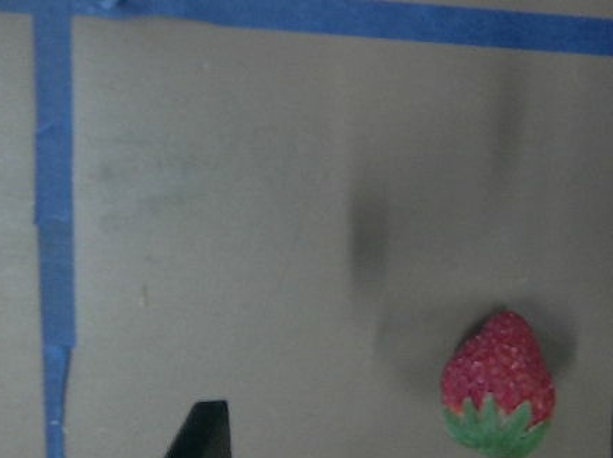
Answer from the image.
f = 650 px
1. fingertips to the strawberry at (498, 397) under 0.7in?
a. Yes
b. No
b
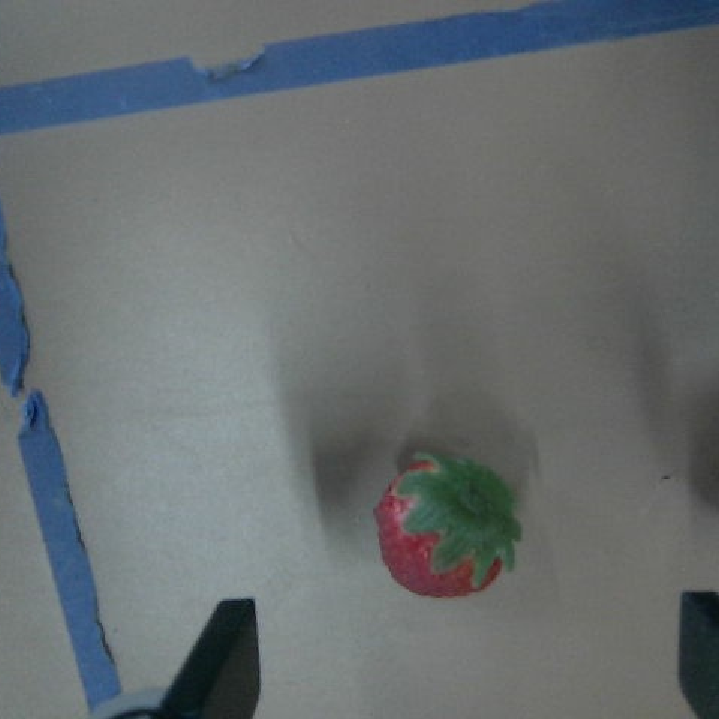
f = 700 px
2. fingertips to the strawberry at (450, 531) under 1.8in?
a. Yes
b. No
a
